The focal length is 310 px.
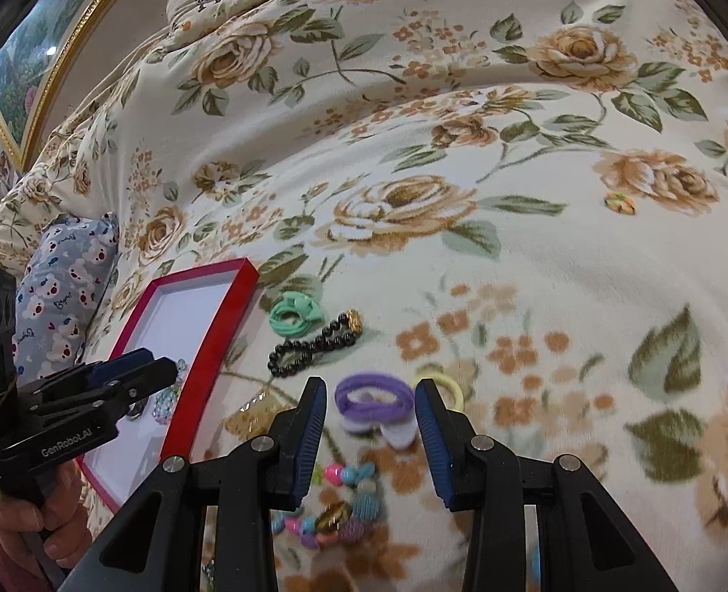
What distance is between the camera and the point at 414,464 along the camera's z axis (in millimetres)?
137

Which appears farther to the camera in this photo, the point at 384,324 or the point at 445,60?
the point at 445,60

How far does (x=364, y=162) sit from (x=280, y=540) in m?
0.395

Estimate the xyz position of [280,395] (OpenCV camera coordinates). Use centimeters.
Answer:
(-5.9, 7.0, 20.2)

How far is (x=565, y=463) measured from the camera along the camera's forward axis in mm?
61

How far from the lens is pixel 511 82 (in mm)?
332

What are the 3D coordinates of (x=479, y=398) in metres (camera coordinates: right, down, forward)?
(0.061, 0.054, 0.145)

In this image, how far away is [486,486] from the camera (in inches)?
2.31

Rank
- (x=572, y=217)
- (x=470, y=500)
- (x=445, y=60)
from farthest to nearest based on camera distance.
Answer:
(x=445, y=60), (x=572, y=217), (x=470, y=500)

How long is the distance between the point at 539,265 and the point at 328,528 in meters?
0.200

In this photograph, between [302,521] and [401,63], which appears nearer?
[302,521]

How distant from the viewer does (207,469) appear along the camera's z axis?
0.219 feet

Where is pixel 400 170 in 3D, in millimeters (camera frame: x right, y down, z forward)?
(41, -141, 321)

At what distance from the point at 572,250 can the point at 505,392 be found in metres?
0.111

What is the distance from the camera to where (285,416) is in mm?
92

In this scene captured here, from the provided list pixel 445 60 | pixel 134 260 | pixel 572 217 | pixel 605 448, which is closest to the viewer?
pixel 605 448

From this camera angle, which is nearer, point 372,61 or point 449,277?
point 449,277

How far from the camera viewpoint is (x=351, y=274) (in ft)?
0.819

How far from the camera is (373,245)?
0.257 metres

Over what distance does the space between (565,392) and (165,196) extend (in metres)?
0.705

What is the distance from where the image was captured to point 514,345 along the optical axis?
0.506ft

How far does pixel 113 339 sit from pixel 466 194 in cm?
62.3
